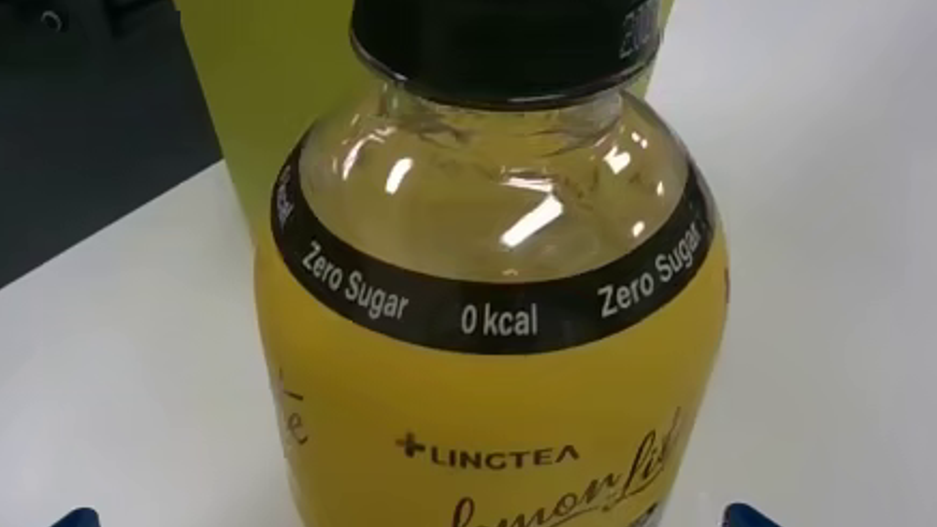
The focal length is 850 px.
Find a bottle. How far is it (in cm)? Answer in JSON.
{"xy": [491, 332], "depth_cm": 8.7}
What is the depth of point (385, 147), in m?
0.092
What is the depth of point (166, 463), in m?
0.270
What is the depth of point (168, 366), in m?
0.300
